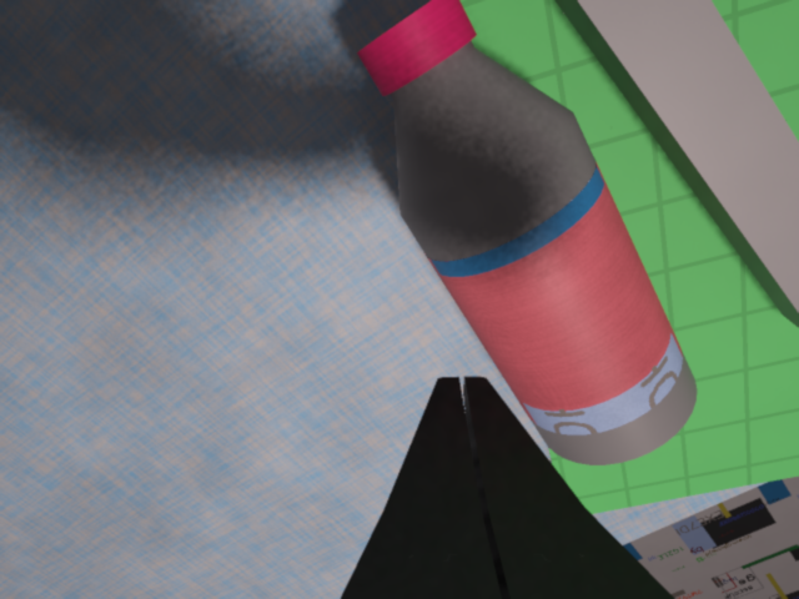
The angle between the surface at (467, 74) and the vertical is 48 deg.
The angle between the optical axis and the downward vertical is 27 deg.
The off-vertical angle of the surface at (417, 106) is 50 deg.
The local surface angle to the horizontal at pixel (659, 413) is 23 deg.
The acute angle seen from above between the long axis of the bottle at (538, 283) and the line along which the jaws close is 60 deg.
